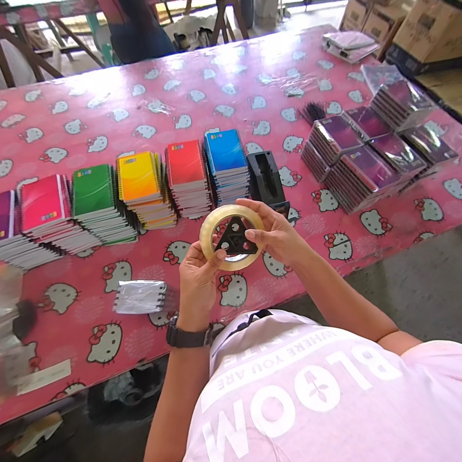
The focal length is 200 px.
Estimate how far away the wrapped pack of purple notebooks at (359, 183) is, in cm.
58.3
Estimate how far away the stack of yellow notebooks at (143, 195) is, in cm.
54.1
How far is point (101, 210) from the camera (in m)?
0.477
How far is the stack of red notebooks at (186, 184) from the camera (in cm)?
55.4
